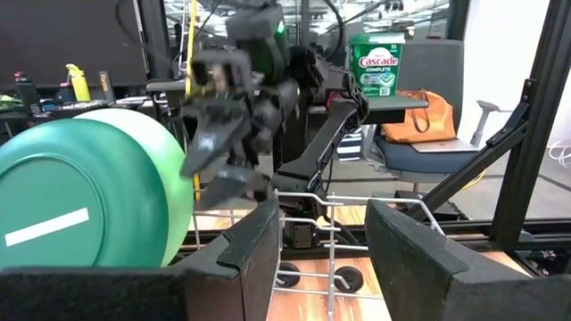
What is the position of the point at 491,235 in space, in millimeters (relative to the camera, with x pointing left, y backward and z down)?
(-359, -505, 128)

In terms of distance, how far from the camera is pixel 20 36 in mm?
2104

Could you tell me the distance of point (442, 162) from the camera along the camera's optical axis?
1.316 m

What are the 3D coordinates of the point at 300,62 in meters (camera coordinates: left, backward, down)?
(-0.016, -0.382, -0.134)

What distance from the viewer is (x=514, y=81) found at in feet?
6.974

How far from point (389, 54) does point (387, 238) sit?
87.9cm

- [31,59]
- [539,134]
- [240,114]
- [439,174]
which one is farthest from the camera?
[31,59]

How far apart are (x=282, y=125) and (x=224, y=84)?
102mm

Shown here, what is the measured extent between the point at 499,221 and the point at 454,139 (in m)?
1.083

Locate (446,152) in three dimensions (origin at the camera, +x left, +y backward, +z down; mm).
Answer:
(-723, -1310, -53)

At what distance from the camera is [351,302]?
412mm

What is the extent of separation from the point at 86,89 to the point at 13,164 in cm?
188.2

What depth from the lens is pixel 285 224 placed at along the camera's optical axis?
483 mm

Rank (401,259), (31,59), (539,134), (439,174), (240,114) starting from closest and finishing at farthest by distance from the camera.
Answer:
(401,259)
(240,114)
(539,134)
(439,174)
(31,59)

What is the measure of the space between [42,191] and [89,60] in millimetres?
2471

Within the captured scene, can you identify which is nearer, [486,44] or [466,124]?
[466,124]

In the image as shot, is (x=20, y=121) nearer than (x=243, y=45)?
No

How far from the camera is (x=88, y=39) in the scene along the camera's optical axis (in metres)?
2.131

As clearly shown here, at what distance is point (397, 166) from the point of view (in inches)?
55.60

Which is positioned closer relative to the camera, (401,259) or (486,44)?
(401,259)

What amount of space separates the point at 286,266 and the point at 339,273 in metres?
0.083

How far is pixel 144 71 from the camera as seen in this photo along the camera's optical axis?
222.8 cm

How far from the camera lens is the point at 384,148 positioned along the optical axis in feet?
4.895
